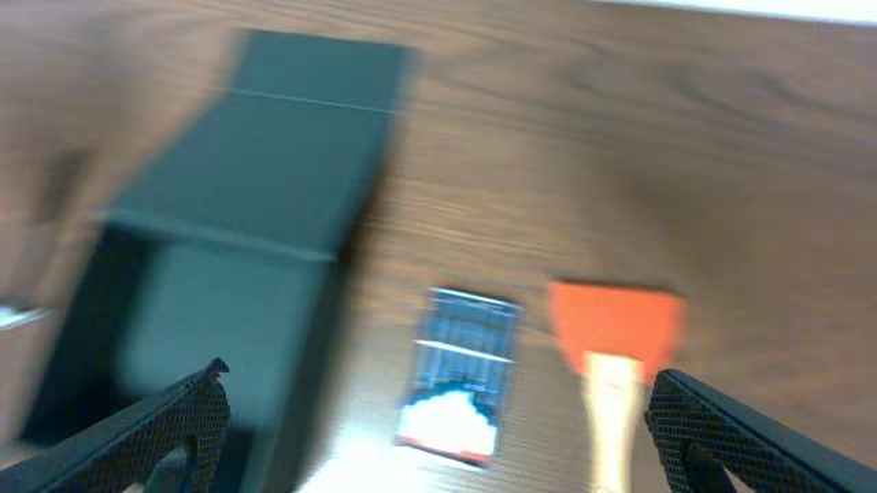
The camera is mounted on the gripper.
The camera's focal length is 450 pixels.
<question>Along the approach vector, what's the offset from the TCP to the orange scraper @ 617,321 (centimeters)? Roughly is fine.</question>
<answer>about 24 centimeters</answer>
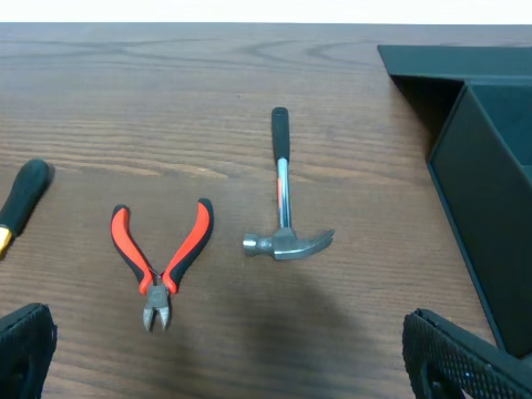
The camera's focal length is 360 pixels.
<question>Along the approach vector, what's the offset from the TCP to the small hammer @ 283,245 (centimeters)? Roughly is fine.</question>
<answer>about 15 centimeters</answer>
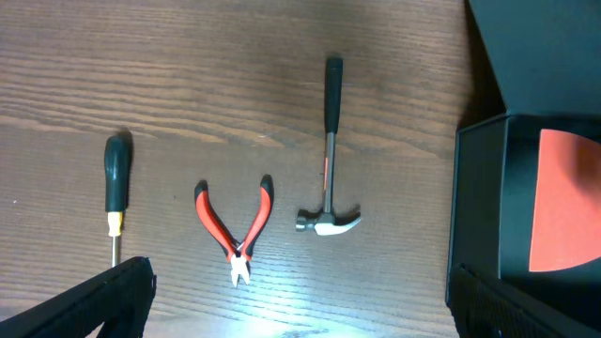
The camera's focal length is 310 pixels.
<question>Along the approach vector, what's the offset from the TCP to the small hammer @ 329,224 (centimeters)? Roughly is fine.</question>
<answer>about 18 centimeters</answer>
